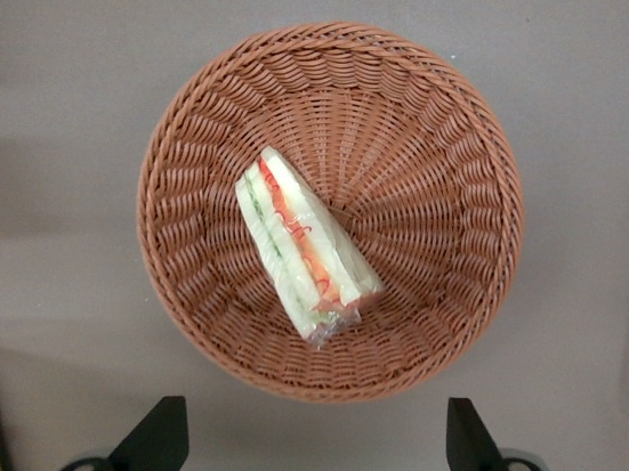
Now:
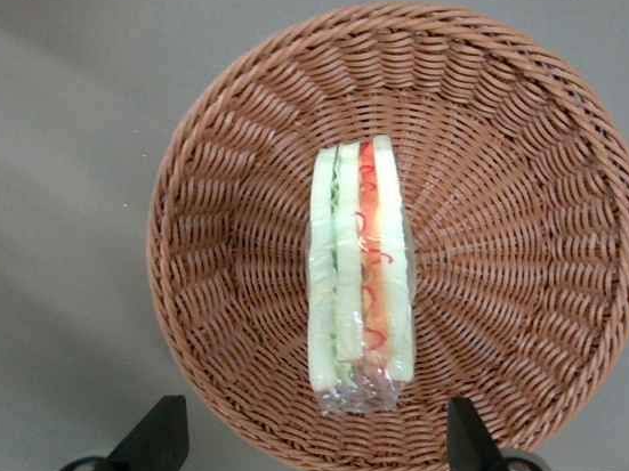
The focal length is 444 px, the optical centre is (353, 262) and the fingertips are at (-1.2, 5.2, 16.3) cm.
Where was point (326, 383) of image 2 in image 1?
[308, 331]
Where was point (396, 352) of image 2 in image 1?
[340, 285]
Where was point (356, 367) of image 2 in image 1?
[322, 310]
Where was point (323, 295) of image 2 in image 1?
[281, 277]
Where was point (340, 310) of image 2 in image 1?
[294, 280]
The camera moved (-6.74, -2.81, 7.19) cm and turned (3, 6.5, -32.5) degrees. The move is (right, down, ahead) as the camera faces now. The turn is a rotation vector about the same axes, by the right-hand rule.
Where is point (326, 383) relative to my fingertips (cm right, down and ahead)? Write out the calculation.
In image 1: (308, 331)
Lens distortion: small
Without the rotation = (308, 331) rotated by (-3, -6.5, 32.5) degrees = (221, 305)
Disparity in x = 221 - 326 = -105 px
Pixels from centre = 221 - 353 = -132 px
Depth = (focal length * move right - pixels from centre * move ahead) / disparity = (444 * (-6.74) - (-132) * 7.19) / (-105) = (-2992.56 - (-949.08)) / (-105) = -2043.48 / (-105) = 19.5 cm
Right of the camera = (x - centre x) * depth / focal length = (326 - 353) * 19.5 / 444 = -1.2 cm
Down from the camera = (y - centre y) * depth / focal length = (383 - 262) * 19.5 / 444 = 5.3 cm
From the fingertips = (right, down, depth) - fingertips = (-1.2, 5.3, 19.5) - (-1.2, 5.2, 16.3) = (0.0, 0.1, 3.2) cm
Between the fingers? no
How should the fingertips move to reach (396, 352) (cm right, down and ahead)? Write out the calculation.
In image 1: (340, 285)
Lens distortion: small
Without the rotation = (340, 285) rotated by (-3, -6.5, 32.5) degrees = (275, 283)
Disparity in x = 275 - 396 = -121 px
Pixels from centre = 275 - 353 = -78 px
Depth = (focal length * move right - pixels from centre * move ahead) / disparity = (444 * (-6.74) - (-78) * 7.19) / (-121) = (-2992.56 - (-560.82)) / (-121) = -2431.74 / (-121) = 20.1 cm
Right of the camera = (x - centre x) * depth / focal length = (396 - 353) * 20.1 / 444 = 1.9 cm
Down from the camera = (y - centre y) * depth / focal length = (352 - 262) * 20.1 / 444 = 4.1 cm
From the fingertips = (right, down, depth) - fingertips = (1.9, 4.1, 20.1) - (-1.2, 5.2, 16.3) = (3.1, -1.1, 3.8) cm
Between the fingers? no
